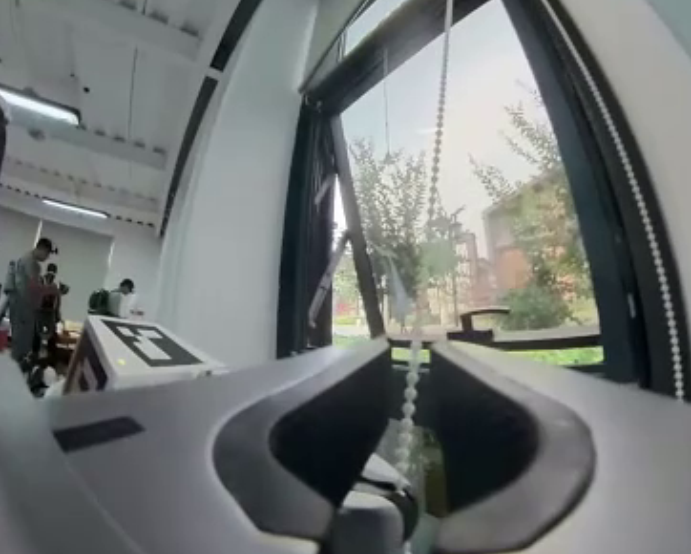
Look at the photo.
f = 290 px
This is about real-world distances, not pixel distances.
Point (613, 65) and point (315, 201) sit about 761 mm from each other.
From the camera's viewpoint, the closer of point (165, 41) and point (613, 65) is point (613, 65).
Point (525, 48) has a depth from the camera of 276 mm.
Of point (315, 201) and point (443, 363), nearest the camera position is point (443, 363).
